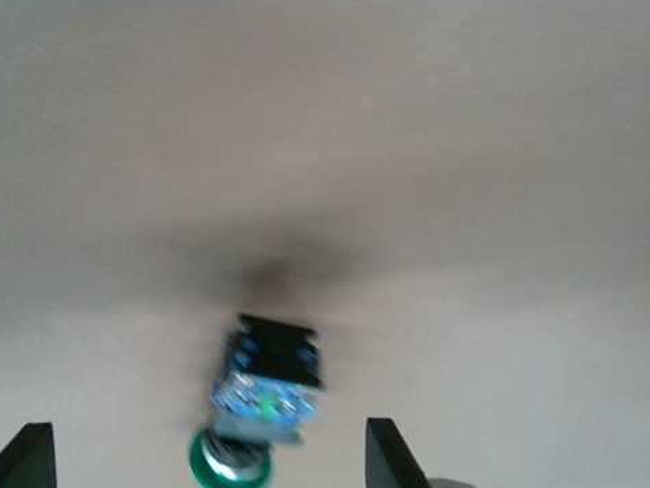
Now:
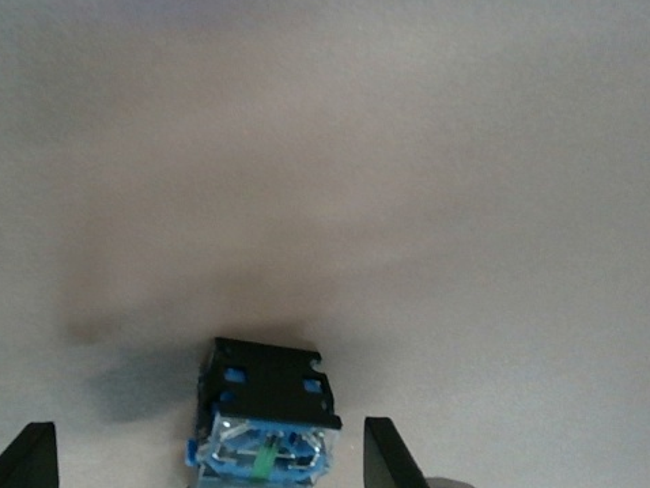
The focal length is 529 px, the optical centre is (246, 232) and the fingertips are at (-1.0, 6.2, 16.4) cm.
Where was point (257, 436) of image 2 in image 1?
[263, 389]
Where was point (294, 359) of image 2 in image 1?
[293, 334]
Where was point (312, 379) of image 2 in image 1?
[307, 350]
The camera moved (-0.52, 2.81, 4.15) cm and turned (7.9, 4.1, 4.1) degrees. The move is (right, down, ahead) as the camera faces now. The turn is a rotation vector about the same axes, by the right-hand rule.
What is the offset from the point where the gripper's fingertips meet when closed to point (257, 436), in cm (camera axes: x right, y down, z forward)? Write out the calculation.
Match in image 1: (263, 389)
Lens distortion: small
Without the rotation = (263, 389) rotated by (-7.9, -4.1, -4.1) degrees = (239, 472)
Shift in y = 472 - 436 = 36 px
Pixels from centre = 472 - 232 = 240 px
Depth = (focal length * move down - pixels from centre * move ahead) / shift = (529 * 2.81 - 240 * 4.15) / 36 = (1486.49 - 996) / 36 = 490.49 / 36 = 13.6 cm
Right of the camera = (x - centre x) * depth / focal length = (257 - 246) * 13.6 / 529 = 0.3 cm
Down from the camera = (y - centre y) * depth / focal length = (436 - 232) * 13.6 / 529 = 5.2 cm
Offset = (right, down, depth) - fingertips = (0.3, 5.2, 13.6) - (-1.0, 6.2, 16.4) = (1.3, -1.0, -2.8) cm
If I closed now, would that point be between the fingertips? maybe
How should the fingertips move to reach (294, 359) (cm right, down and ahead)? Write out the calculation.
Match in image 1: (293, 334)
Lens distortion: small
Without the rotation = (293, 334) rotated by (-7.9, -4.1, -4.1) degrees = (266, 409)
Shift in y = 409 - 359 = 50 px
Pixels from centre = 409 - 232 = 177 px
Depth = (focal length * move down - pixels from centre * move ahead) / shift = (529 * 2.81 - 177 * 4.15) / 50 = (1486.49 - 734.55) / 50 = 751.94 / 50 = 15.0 cm
Right of the camera = (x - centre x) * depth / focal length = (294 - 246) * 15.0 / 529 = 1.4 cm
Down from the camera = (y - centre y) * depth / focal length = (359 - 232) * 15.0 / 529 = 3.6 cm
Offset = (right, down, depth) - fingertips = (1.4, 3.6, 15.0) - (-1.0, 6.2, 16.4) = (2.4, -2.6, -1.4) cm
If I closed now, would that point be between the fingertips? no
